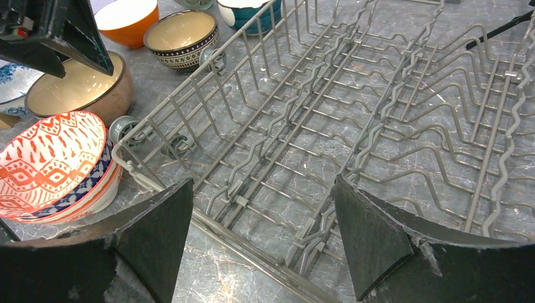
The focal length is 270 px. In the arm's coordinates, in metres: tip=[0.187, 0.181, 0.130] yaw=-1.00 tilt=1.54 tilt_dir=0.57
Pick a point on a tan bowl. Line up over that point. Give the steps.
Tan bowl: pixel (56, 94)
Going straight down, the gripper lands at: (285, 252)
Error right in the picture ≈ -0.300 m
Error up in the picture ≈ 0.210 m
Picture right, in the arm's axes = (cos(yaw), sin(yaw)) = (cos(-1.00), sin(-1.00)) = (0.540, -0.841)
Picture up, in the arm's axes = (-sin(yaw), cos(yaw)) = (0.841, 0.540)
Move = error right × picture right + error up × picture up = -0.300 × (0.540, -0.841) + 0.210 × (0.841, 0.540) = (0.015, 0.366) m
New position = tip + move = (0.187, 0.181) + (0.015, 0.366) = (0.202, 0.547) m
Length of the move = √(0.015² + 0.366²) = 0.366 m
Lined up before the move (within 0.02 m)? 0.366 ≥ 0.02, so no
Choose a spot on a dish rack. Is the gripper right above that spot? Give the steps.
Dish rack: pixel (318, 108)
Going straight down, the gripper lands at: (285, 252)
Error right in the picture ≈ 0.049 m
Error up in the picture ≈ 0.175 m
Picture right, in the arm's axes = (cos(yaw), sin(yaw)) = (cos(-1.00), sin(-1.00)) = (0.540, -0.841)
Picture up, in the arm's axes = (-sin(yaw), cos(yaw)) = (0.841, 0.540)
Move = error right × picture right + error up × picture up = 0.049 × (0.540, -0.841) + 0.175 × (0.841, 0.540) = (0.174, 0.053) m
New position = tip + move = (0.187, 0.181) + (0.174, 0.053) = (0.361, 0.234) m
Length of the move = √(0.174² + 0.053²) = 0.182 m
Lined up (within 0.02 m)? 0.182 ≥ 0.02, so no
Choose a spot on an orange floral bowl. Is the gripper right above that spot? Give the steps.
Orange floral bowl: pixel (50, 156)
Going straight down, the gripper lands at: (285, 252)
Error right in the picture ≈ -0.246 m
Error up in the picture ≈ 0.098 m
Picture right, in the arm's axes = (cos(yaw), sin(yaw)) = (cos(-1.00), sin(-1.00)) = (0.540, -0.841)
Picture up, in the arm's axes = (-sin(yaw), cos(yaw)) = (0.841, 0.540)
Move = error right × picture right + error up × picture up = -0.246 × (0.540, -0.841) + 0.098 × (0.841, 0.540) = (-0.050, 0.260) m
New position = tip + move = (0.187, 0.181) + (-0.050, 0.260) = (0.137, 0.441) m
Length of the move = √((-0.050)² + 0.260²) = 0.265 m
Lined up (within 0.02 m)? 0.265 ≥ 0.02, so no
